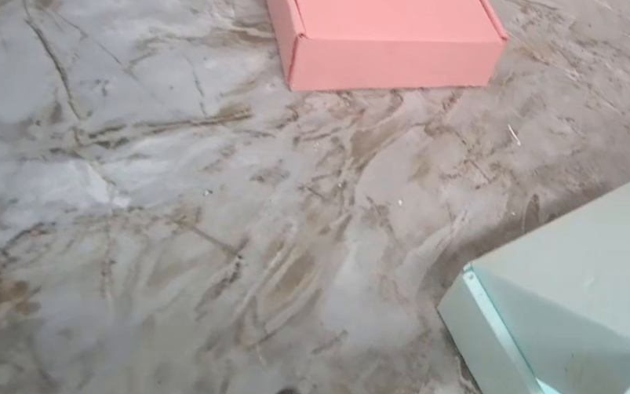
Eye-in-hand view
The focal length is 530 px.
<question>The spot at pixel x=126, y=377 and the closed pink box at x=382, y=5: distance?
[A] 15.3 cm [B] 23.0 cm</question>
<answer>B</answer>
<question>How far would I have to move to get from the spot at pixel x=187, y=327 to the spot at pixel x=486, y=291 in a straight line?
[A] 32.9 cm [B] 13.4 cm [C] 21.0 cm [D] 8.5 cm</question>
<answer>B</answer>
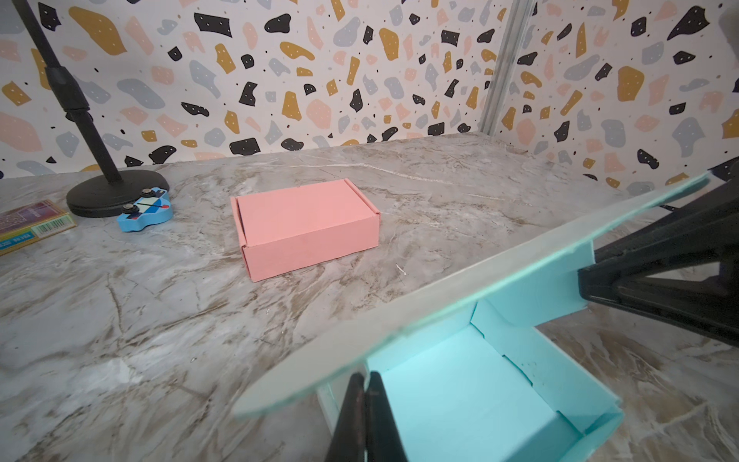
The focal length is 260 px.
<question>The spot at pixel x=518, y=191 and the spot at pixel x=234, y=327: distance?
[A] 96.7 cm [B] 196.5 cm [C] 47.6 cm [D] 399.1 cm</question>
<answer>C</answer>
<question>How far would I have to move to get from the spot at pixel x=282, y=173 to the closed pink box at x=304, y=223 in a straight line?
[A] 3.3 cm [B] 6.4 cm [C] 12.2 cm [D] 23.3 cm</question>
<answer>D</answer>
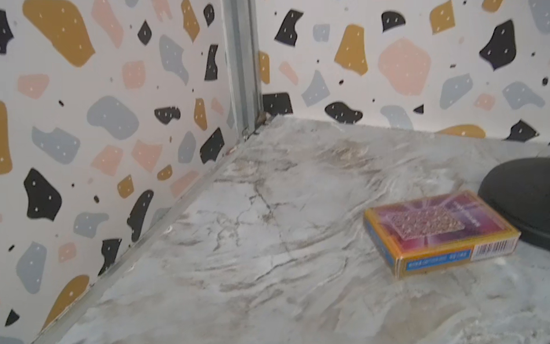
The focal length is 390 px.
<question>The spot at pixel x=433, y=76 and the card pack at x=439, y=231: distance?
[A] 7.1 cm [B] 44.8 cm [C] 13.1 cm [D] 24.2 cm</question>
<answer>D</answer>
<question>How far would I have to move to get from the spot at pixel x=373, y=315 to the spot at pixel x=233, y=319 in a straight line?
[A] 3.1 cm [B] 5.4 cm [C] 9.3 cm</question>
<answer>C</answer>
